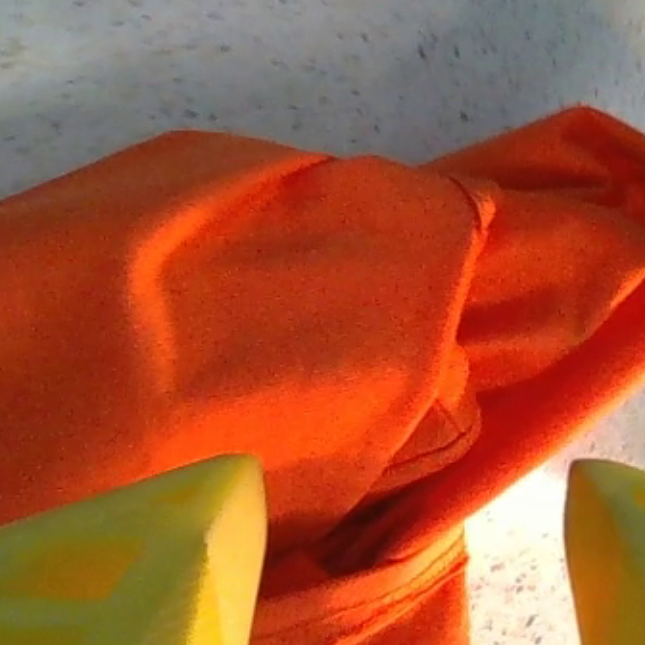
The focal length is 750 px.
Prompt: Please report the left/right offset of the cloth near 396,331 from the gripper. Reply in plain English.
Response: The left/right displacement of the cloth near 396,331 relative to the tool tip is 0.5 centimetres to the left.

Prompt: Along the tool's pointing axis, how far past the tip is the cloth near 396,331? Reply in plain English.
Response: To be level with the cloth near 396,331, the gripper must still advance 9.9 centimetres.

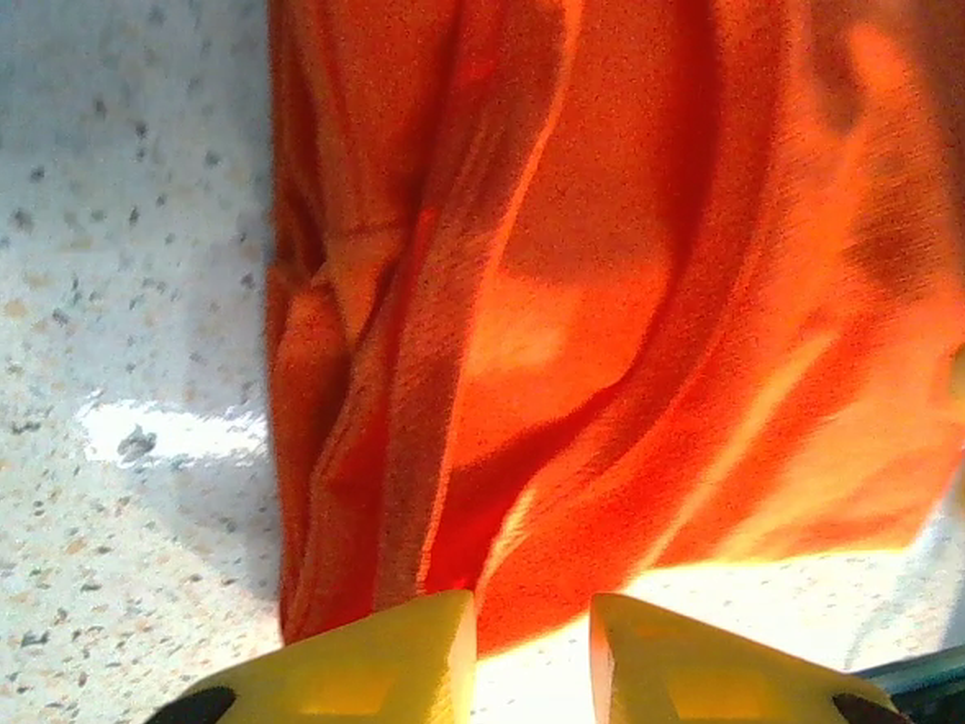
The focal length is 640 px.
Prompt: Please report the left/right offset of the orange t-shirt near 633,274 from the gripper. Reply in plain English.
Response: The left/right displacement of the orange t-shirt near 633,274 relative to the tool tip is 2.4 centimetres to the right.

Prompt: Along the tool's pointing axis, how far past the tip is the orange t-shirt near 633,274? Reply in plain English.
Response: To be level with the orange t-shirt near 633,274, the gripper must still advance 8.4 centimetres.

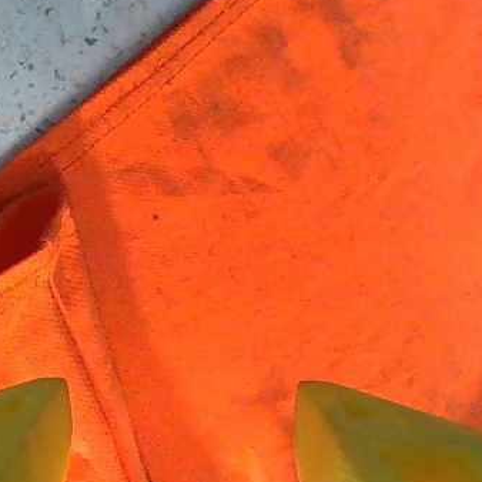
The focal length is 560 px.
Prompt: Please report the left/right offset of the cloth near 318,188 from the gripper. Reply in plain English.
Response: The left/right displacement of the cloth near 318,188 relative to the tool tip is 6.5 centimetres to the right.

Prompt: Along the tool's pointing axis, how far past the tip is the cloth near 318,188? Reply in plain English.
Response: To be level with the cloth near 318,188, the gripper must still advance 17.7 centimetres.

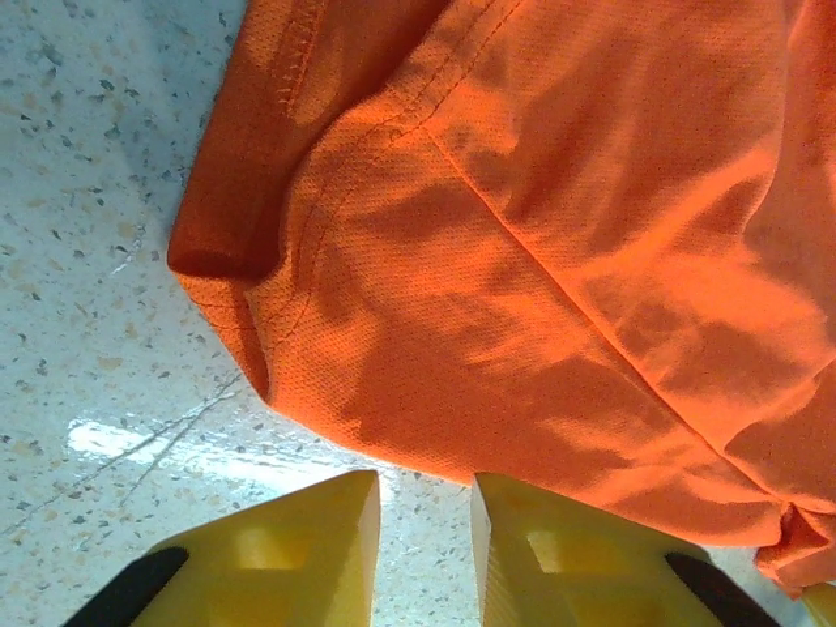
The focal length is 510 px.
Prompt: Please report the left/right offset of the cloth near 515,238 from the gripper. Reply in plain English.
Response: The left/right displacement of the cloth near 515,238 relative to the tool tip is 3.0 centimetres to the right.

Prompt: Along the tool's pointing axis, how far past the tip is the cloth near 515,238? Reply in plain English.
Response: To be level with the cloth near 515,238, the gripper must still advance 9.7 centimetres.

